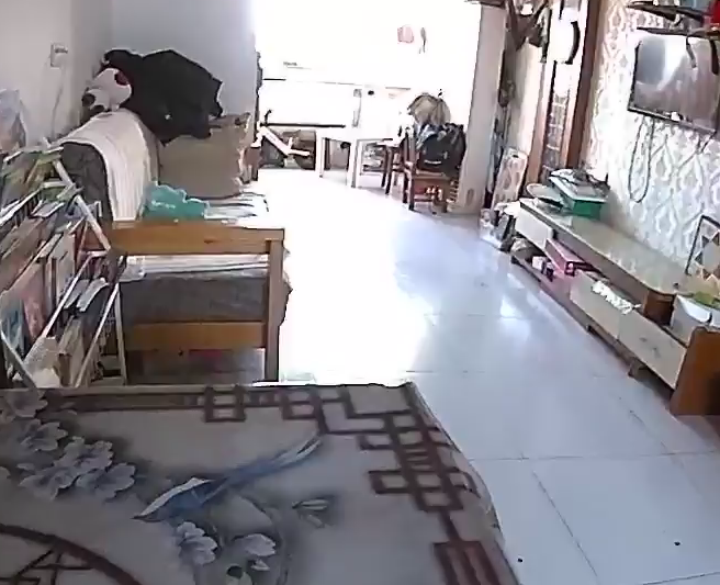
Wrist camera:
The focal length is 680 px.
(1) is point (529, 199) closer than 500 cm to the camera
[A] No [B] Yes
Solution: [B] Yes
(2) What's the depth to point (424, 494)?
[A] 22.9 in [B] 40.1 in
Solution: [A] 22.9 in
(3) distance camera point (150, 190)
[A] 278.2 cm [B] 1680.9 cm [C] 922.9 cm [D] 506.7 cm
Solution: [A] 278.2 cm
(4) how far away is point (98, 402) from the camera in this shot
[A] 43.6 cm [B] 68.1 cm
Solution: [B] 68.1 cm
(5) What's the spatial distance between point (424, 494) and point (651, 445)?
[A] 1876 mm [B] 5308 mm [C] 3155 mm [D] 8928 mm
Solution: [A] 1876 mm
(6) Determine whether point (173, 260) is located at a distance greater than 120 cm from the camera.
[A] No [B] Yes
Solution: [B] Yes
